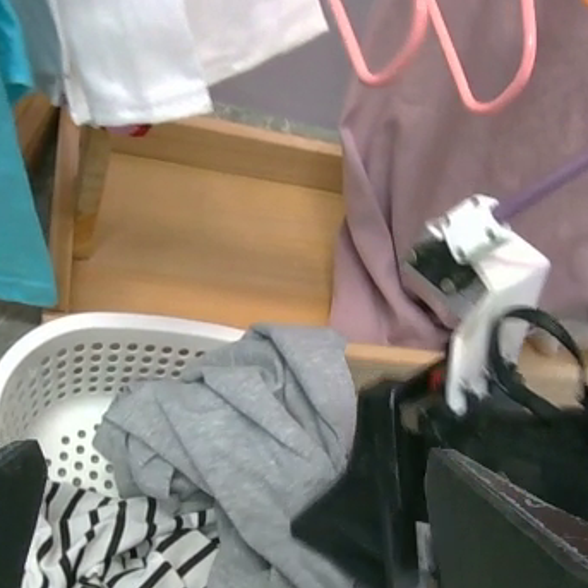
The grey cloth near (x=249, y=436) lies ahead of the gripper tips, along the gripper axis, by 5.2 in.
